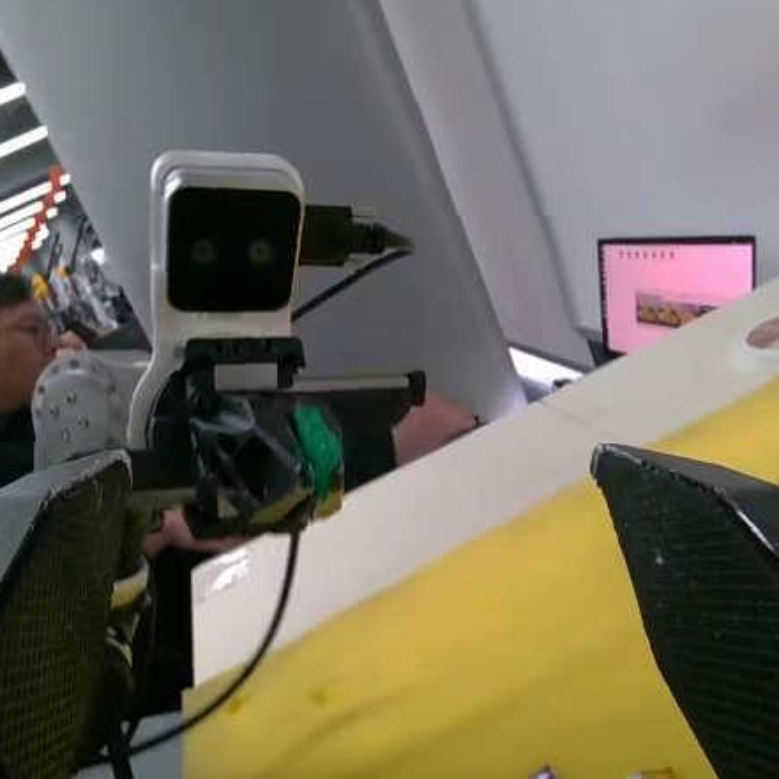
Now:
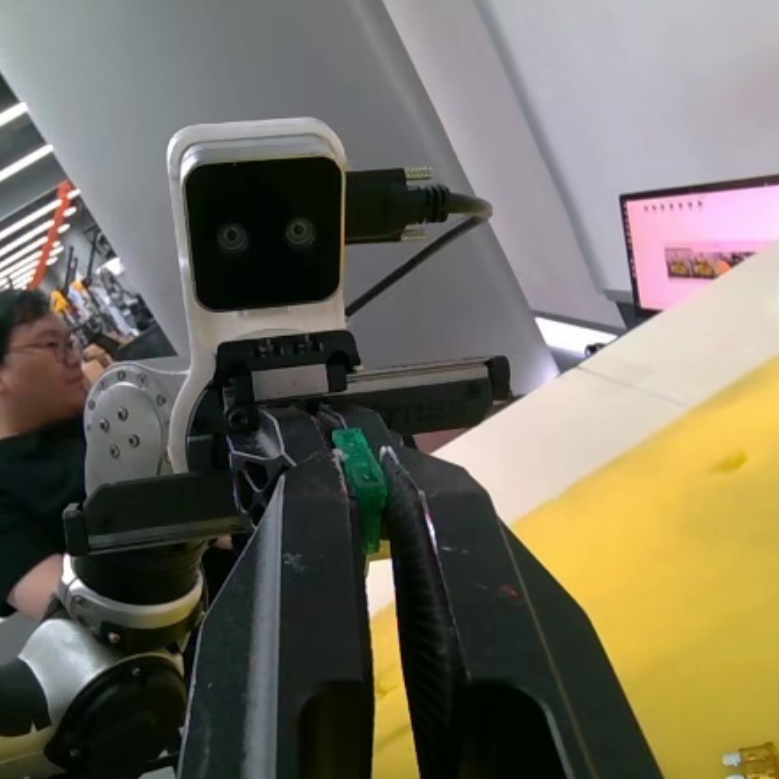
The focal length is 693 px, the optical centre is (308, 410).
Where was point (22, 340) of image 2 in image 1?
[3, 322]
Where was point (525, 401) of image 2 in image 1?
[487, 429]
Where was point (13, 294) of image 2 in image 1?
out of view
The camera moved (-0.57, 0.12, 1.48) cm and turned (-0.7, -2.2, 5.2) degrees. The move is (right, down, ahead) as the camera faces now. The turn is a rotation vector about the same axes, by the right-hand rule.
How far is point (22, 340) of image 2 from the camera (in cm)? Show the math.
Match in image 1: (3, 322)
Lens distortion: small
Corrected for the turn = (3, 322) rotated by (0.7, 2.2, -5.2) degrees = (27, 341)
Shift in x = 27 - 22 = 5 px, too small to triangulate
Depth by eye ≈ 98.6 cm
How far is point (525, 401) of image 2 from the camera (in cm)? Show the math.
Match in image 1: (487, 429)
Lens distortion: small
Corrected for the turn = (487, 429) rotated by (0.7, 2.2, -5.2) degrees = (516, 403)
Shift in x = 516 - 525 = -9 px, too small to triangulate
Depth by eye ≈ 69.9 cm
